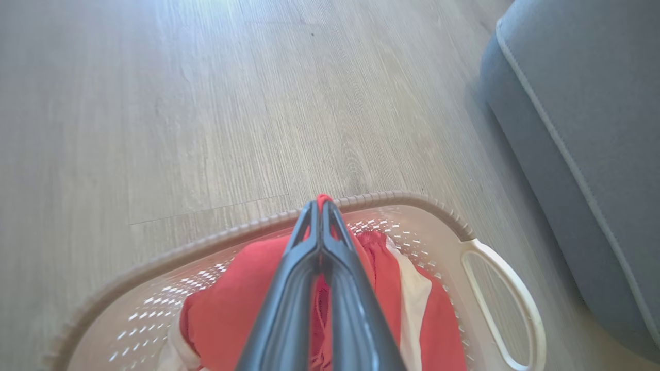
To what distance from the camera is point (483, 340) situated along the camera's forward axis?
0.207 metres

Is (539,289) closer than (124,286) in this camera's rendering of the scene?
No

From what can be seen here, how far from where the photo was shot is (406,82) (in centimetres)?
47.9

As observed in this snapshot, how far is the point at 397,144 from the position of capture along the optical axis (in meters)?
0.421

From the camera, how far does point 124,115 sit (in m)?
0.324

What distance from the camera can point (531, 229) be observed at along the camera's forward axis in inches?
16.92

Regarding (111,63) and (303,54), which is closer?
(111,63)

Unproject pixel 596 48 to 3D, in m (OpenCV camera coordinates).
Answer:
(0.327, -0.158, 0.286)

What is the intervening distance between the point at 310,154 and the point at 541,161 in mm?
359

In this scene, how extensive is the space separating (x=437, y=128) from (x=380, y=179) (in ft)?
0.540

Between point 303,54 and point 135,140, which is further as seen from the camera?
point 303,54

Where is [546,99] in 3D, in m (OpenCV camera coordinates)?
(0.314, -0.113, 0.350)

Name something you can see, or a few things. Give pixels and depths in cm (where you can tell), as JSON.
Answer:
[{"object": "looped side handle", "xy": [508, 304]}, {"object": "small cream-white perforated plastic basket", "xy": [160, 291]}, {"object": "large grey fabric-upholstered seat", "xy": [593, 102], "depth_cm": 30.1}]

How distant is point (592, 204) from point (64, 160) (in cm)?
67.0

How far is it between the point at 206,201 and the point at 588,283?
0.555 metres

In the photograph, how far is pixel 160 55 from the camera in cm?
36.7

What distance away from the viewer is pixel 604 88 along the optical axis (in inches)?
11.35

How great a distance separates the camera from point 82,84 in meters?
0.324
